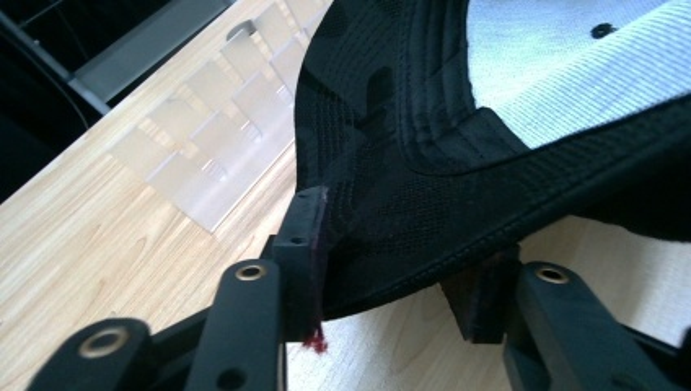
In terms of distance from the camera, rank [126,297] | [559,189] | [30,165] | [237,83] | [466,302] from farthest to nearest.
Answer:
1. [30,165]
2. [237,83]
3. [126,297]
4. [466,302]
5. [559,189]

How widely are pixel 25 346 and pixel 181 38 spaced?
1.770m

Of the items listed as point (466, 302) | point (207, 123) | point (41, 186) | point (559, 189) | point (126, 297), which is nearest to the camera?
point (559, 189)

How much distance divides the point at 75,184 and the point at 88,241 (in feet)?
0.330

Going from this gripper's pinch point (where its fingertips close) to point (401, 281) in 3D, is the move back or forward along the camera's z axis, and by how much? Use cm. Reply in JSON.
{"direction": "back", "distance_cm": 3.3}

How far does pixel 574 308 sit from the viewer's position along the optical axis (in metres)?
0.062

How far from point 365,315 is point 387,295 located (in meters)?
0.118

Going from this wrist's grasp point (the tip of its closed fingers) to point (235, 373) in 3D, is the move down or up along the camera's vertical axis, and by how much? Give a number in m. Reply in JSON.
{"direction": "down", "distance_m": 0.020}

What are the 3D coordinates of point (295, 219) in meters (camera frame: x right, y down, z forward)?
(-0.013, 0.005, 0.090)

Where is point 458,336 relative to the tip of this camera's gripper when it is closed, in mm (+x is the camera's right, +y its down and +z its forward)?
(45, 62, 58)

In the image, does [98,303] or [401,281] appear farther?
[98,303]

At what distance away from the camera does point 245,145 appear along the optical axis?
25.7cm

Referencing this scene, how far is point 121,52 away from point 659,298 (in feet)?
6.200

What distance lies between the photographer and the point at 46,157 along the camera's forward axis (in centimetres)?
130.5

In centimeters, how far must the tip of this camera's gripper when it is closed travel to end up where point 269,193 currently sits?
16.9

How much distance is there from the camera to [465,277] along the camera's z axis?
3.39 inches

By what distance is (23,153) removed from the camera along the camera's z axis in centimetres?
124.1

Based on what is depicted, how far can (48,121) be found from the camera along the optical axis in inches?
61.16

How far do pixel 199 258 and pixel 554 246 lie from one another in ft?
0.741

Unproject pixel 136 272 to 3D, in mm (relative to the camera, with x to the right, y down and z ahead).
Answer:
(-159, 57, 264)

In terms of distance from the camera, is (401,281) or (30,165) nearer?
(401,281)

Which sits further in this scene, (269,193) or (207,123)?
(269,193)

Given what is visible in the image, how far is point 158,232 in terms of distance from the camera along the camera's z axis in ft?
0.927

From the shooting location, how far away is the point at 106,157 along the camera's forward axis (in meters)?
0.377

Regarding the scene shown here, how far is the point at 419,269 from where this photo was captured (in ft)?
0.252

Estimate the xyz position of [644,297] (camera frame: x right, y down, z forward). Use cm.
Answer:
(13.2, 4.4, 15.5)

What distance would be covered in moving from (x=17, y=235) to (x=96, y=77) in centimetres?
145.6
